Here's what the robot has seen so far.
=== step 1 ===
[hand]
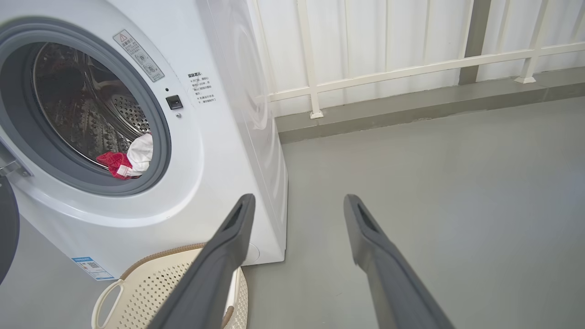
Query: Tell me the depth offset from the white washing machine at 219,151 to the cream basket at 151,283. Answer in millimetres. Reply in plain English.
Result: 130 millimetres more distance.
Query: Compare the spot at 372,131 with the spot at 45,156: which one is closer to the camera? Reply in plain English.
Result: That's the spot at 45,156.
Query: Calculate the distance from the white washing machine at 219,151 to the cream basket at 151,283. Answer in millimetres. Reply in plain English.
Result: Straight line: 381 millimetres.
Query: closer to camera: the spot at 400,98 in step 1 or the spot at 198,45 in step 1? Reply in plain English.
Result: The spot at 198,45 in step 1, I think.
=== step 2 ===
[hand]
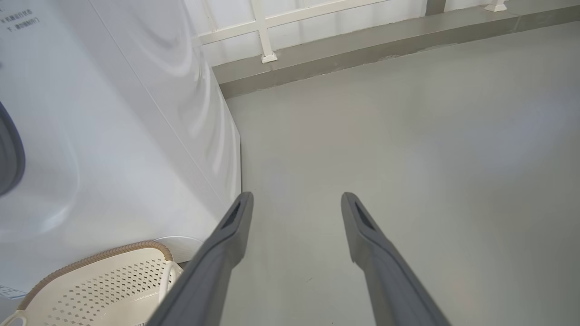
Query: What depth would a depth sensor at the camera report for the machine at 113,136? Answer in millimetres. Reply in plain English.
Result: The depth is 237 millimetres.
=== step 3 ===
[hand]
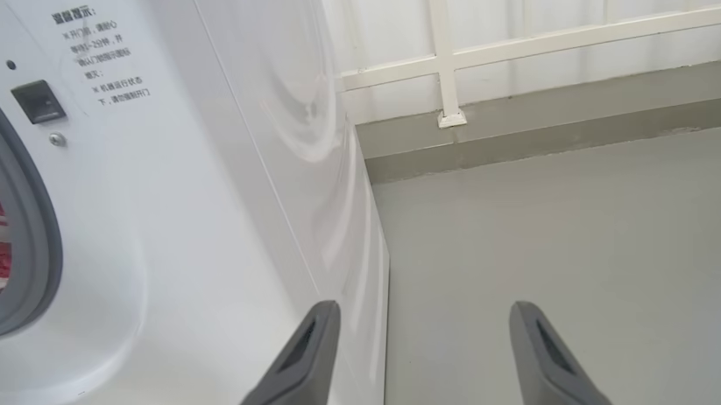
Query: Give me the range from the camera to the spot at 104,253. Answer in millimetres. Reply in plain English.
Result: Around 300 millimetres.
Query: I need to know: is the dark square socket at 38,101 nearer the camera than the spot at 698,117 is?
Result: yes
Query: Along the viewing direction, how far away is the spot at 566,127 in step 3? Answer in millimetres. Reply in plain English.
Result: It's about 975 millimetres away.
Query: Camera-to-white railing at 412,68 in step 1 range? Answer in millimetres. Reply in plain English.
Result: 1157 millimetres.
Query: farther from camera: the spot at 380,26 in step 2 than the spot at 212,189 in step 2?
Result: yes
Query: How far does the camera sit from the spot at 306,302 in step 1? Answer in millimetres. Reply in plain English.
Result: Close to 512 millimetres.
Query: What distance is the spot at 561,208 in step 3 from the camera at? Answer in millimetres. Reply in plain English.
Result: About 815 millimetres from the camera.
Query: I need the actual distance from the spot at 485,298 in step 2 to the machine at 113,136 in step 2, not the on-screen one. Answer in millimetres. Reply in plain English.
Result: Just about 545 millimetres.
